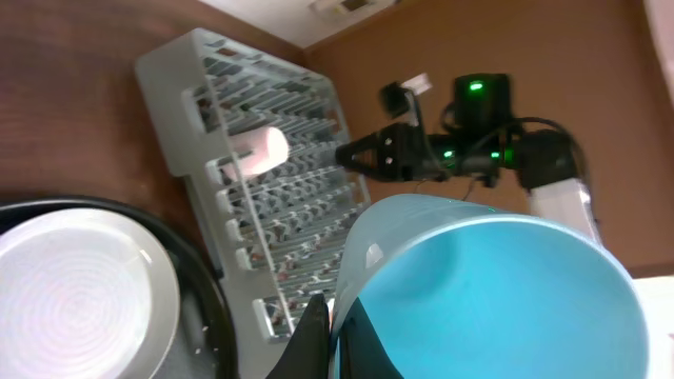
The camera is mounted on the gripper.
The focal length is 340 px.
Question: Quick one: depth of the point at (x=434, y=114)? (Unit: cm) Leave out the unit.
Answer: 90.9

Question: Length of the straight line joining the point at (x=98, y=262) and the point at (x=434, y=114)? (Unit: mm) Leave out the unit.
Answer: 804

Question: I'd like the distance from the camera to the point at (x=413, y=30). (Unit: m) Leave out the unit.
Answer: 0.907

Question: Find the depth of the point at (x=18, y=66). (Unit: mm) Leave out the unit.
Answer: 333

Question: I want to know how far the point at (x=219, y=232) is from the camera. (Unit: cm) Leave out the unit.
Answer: 45.0

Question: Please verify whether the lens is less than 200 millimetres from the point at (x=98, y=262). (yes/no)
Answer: no

